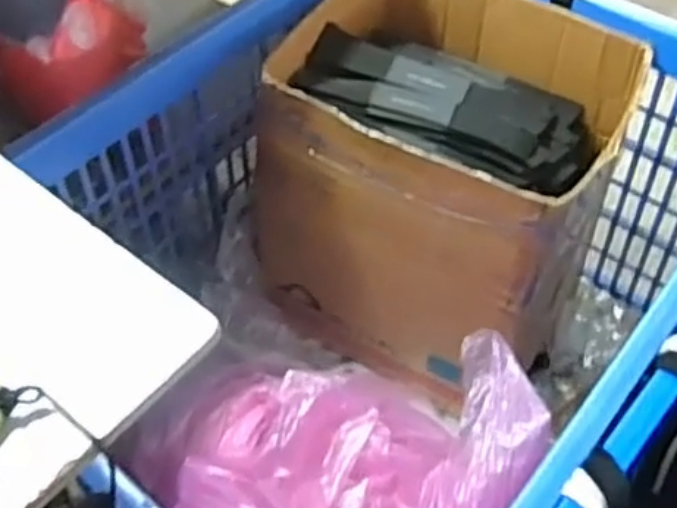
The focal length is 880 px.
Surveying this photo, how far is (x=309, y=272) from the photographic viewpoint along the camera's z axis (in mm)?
1197

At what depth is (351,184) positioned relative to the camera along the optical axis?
3.299 ft

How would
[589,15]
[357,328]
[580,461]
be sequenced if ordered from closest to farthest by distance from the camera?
1. [580,461]
2. [589,15]
3. [357,328]

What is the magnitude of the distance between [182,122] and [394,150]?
0.945ft

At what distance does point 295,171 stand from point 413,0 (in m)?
0.323

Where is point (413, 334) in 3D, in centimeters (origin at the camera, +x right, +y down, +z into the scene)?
(9.5, 9.8, 113.1)

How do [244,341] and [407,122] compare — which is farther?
[244,341]

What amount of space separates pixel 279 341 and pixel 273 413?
236mm

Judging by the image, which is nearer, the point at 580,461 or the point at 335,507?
the point at 580,461

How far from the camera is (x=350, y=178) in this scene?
100.2 centimetres

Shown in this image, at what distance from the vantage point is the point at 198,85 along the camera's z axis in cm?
105.4

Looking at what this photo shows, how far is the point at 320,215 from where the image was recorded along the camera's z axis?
3.565 feet

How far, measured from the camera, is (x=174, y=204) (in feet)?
3.753

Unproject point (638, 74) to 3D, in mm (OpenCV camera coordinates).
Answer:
(367, -220, 1055)

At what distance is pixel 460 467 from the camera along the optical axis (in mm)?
859

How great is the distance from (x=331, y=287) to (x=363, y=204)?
195mm

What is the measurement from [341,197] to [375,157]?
0.291 ft

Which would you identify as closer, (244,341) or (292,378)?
(292,378)

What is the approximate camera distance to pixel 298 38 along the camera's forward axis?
3.575 ft

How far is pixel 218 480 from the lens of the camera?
0.817m

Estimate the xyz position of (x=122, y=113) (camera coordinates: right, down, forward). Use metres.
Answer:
(-0.243, -0.159, 0.984)

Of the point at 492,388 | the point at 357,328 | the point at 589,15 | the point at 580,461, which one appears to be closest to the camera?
the point at 580,461

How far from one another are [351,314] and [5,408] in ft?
2.361
